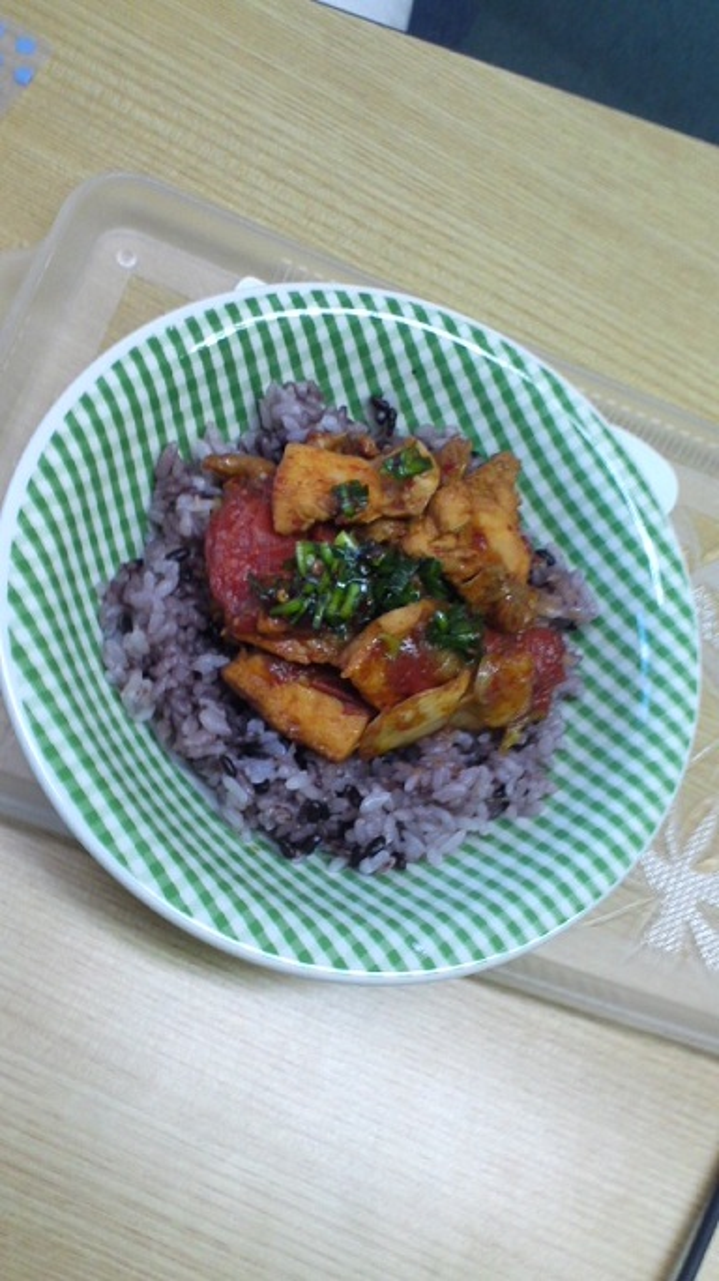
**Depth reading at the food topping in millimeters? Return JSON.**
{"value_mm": 527}

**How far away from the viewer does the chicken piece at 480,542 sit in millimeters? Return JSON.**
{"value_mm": 537}

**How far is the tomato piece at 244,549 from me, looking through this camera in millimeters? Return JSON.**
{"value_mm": 527}

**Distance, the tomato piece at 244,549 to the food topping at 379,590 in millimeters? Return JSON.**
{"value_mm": 42}

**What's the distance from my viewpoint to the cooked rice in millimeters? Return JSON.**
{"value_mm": 527}

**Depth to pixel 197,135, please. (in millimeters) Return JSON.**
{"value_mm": 631}

